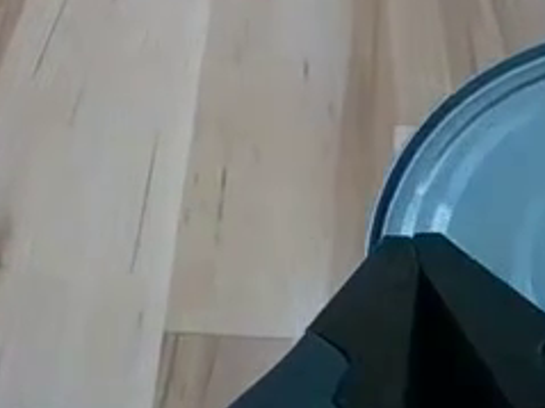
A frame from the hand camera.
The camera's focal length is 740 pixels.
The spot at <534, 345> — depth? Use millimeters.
That's 70 millimeters.
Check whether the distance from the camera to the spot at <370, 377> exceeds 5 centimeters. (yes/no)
Yes.
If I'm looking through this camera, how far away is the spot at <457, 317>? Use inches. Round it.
I'd estimate 3 inches.
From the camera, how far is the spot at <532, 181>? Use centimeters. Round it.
11 centimeters.
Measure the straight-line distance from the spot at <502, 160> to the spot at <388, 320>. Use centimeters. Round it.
Roughly 5 centimeters in a straight line.
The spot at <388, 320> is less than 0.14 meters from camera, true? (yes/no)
Yes.
